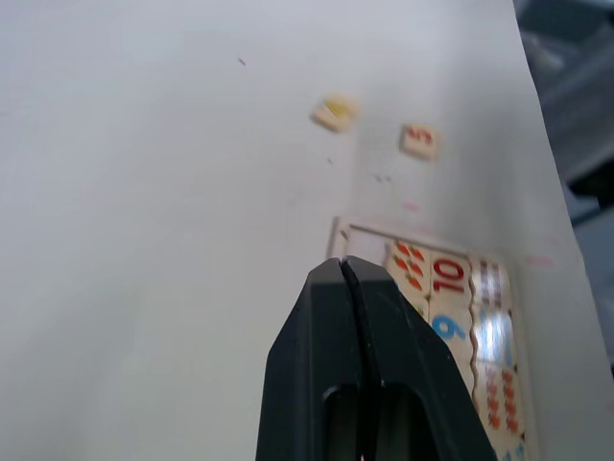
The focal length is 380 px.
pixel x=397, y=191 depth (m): 0.285
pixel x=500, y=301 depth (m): 0.244
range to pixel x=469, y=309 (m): 0.238
